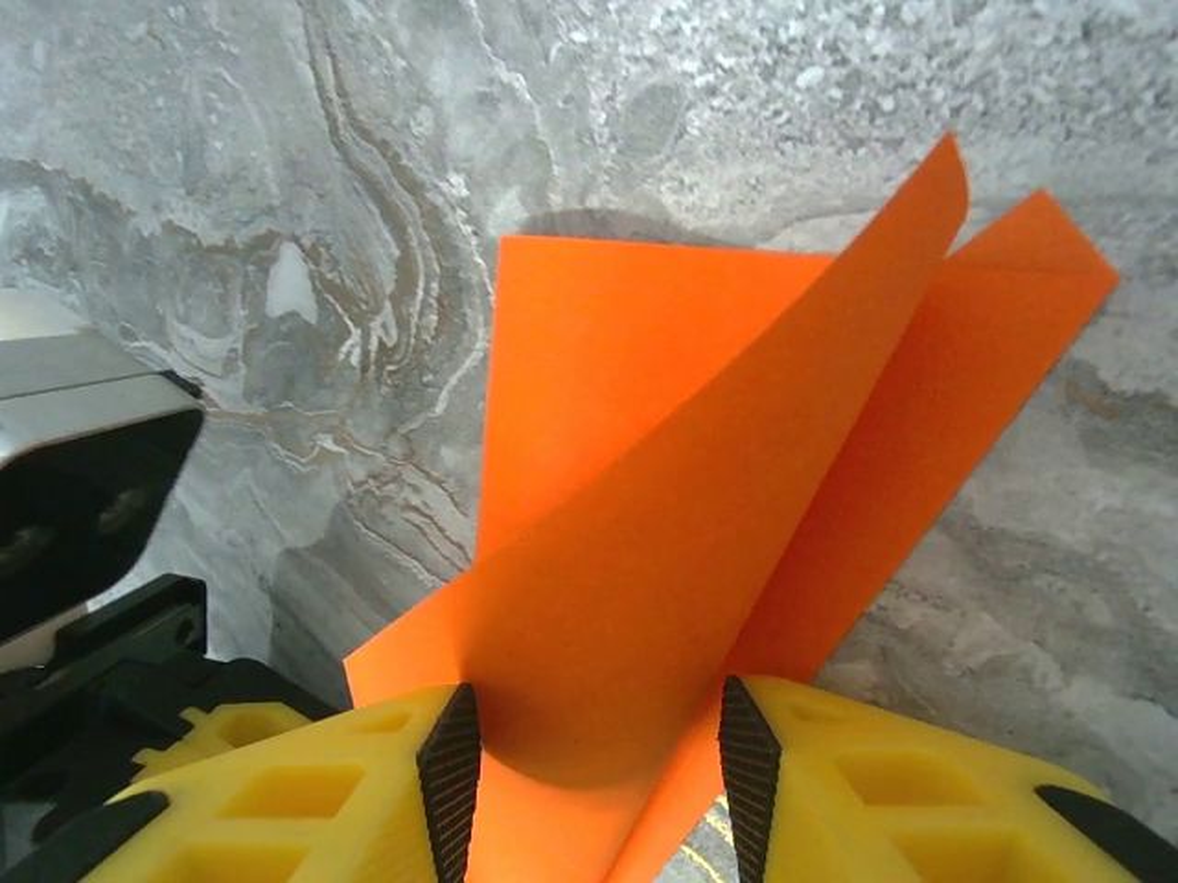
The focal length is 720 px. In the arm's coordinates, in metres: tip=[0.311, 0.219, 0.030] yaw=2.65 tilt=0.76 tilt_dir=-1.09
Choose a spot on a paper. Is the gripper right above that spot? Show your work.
Paper: at (737, 479)
Where the gripper would land: (599, 714)
Error right in the image ~ 0.021 m
Error up in the image ~ 0.031 m
Image right, in the arm's axes = (cos(yaw), sin(yaw)) = (cos(2.65), sin(2.65)) = (-0.882, 0.472)
Image up, in the arm's axes = (-sin(yaw), cos(yaw)) = (-0.472, -0.882)
Move = error right * image right + error up * image up = 0.021 * (-0.882, 0.472) + 0.031 * (-0.472, -0.882) = (-0.033, -0.017) m
Goal = tip + move = (0.311, 0.219) + (-0.033, -0.017) = (0.278, 0.202) m
Distance to move = sqrt((-0.033)**2 + (-0.017)**2) = 0.037 m
Lined up (within 0.02 m)? 0.037 >= 0.02, so no
